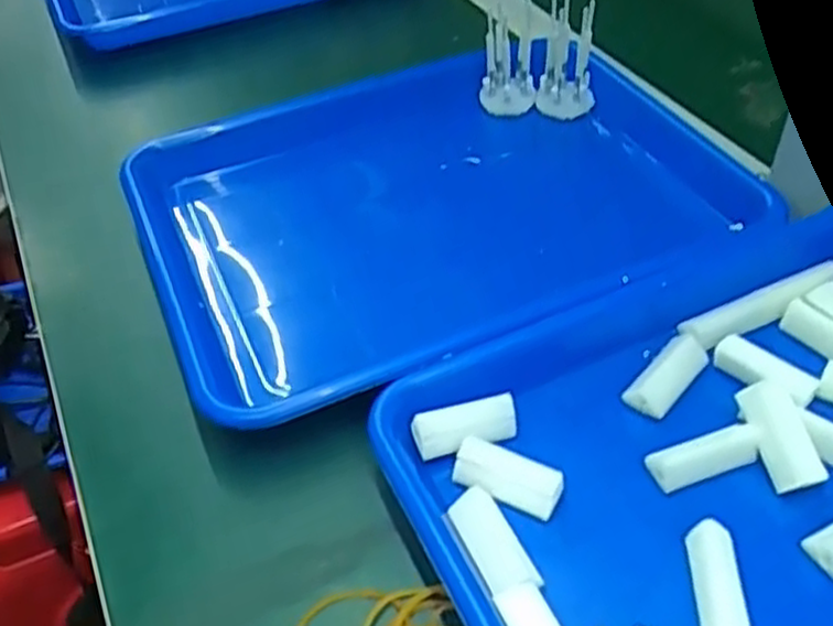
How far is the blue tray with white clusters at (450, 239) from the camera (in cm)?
48.0
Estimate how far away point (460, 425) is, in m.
0.358
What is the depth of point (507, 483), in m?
0.338
